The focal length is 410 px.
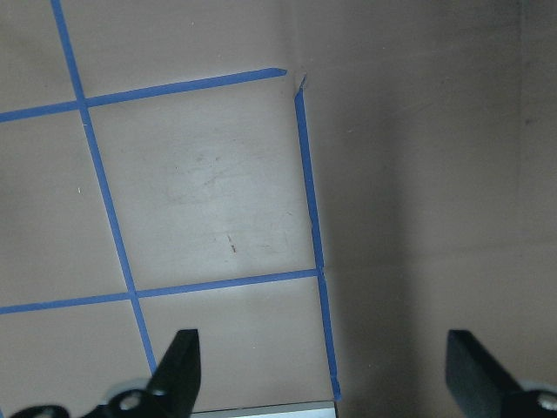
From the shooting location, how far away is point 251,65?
0.44 meters

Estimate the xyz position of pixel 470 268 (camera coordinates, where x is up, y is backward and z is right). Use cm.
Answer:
(-7.3, -49.4, 22.4)

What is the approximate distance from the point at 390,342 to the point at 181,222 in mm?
306

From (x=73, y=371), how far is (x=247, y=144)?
0.39 m

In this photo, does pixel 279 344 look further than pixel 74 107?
Yes

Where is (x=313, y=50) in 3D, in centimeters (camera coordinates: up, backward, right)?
(16.8, -42.9, 2.9)

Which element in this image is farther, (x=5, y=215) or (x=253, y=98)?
(x=5, y=215)

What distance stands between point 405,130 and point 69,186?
39.3 cm

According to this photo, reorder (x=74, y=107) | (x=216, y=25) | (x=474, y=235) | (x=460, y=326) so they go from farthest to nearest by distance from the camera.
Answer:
(x=460, y=326) → (x=474, y=235) → (x=74, y=107) → (x=216, y=25)

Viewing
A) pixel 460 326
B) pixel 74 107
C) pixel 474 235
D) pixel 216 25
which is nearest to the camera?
pixel 216 25

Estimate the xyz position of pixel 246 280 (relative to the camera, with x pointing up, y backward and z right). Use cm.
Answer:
(-9.0, -50.7, -4.9)

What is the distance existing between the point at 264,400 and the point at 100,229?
31.3cm

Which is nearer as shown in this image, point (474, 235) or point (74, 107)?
point (74, 107)

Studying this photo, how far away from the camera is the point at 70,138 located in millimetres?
462

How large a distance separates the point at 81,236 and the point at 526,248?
0.54 m

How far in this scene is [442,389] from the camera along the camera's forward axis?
544mm

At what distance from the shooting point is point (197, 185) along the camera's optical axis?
18.68 inches

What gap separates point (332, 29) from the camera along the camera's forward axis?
16.67 inches

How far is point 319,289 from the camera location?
1.664 feet

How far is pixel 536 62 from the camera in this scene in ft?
1.40

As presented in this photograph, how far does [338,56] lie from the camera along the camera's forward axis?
16.95 inches

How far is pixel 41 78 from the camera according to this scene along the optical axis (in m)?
0.45

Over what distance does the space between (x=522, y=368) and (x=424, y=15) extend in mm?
457
